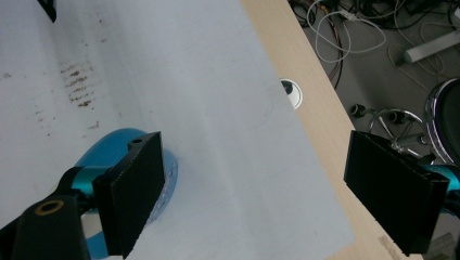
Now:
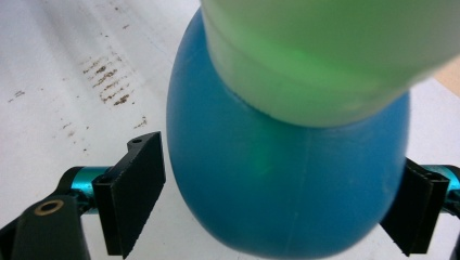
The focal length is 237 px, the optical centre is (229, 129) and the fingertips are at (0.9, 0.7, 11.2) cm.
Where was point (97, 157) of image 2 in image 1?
[56, 143]
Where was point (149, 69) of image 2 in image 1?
[112, 84]
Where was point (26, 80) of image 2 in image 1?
[14, 65]
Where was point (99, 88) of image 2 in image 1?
[70, 89]
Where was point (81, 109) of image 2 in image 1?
[53, 102]
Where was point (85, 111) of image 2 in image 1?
[55, 104]
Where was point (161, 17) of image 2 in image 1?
[134, 40]
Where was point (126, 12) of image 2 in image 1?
[107, 27]
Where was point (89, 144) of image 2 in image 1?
[53, 131]
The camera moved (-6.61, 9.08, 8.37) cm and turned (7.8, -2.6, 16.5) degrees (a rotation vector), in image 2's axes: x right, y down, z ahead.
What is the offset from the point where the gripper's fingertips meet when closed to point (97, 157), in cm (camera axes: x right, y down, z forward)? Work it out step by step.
Match in image 1: (56, 143)
Lens distortion: small
Corrected for the turn = (56, 143) rotated by (-7.8, 2.6, -16.5) degrees = (82, 222)
Parallax in y = 222 − 157 = 65 px
Pixels from centre = 222 − 129 = 93 px
Depth = (focal length × move down − pixels from centre × move ahead) / parallax = (237 × 9.08 − 93 × 8.37) / 65 = (2151.96 − 778.41) / 65 = 1373.55 / 65 = 21.1 cm
Right of the camera = (x − centre x) × depth / focal length = (97 − 229) × 21.1 / 237 = -11.8 cm
Down from the camera = (y − centre y) × depth / focal length = (157 − 129) × 21.1 / 237 = 2.5 cm
From the fingertips = (right, down, depth) − fingertips = (-11.8, 2.5, 21.1) − (0.9, 0.7, 11.2) = (-12.7, 1.8, 9.9) cm
Would the fingertips close on that exact spot? no
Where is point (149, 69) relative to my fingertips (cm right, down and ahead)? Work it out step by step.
Match in image 1: (112, 84)
Lens distortion: small
Corrected for the turn = (112, 84) rotated by (-7.8, 2.6, -16.5) degrees = (123, 149)
Parallax in y = 149 − 69 = 80 px
Pixels from centre = 149 − 129 = 20 px
Depth = (focal length × move down − pixels from centre × move ahead) / parallax = (237 × 9.08 − 20 × 8.37) / 80 = (2151.96 − 167.4) / 80 = 1984.56 / 80 = 24.8 cm
Right of the camera = (x − centre x) × depth / focal length = (149 − 229) × 24.8 / 237 = -8.4 cm
Down from the camera = (y − centre y) × depth / focal length = (69 − 129) × 24.8 / 237 = -6.3 cm
From the fingertips = (right, down, depth) − fingertips = (-8.4, -6.3, 24.8) − (0.9, 0.7, 11.2) = (-9.3, -7.0, 13.6) cm
Would the fingertips close on that exact spot? no
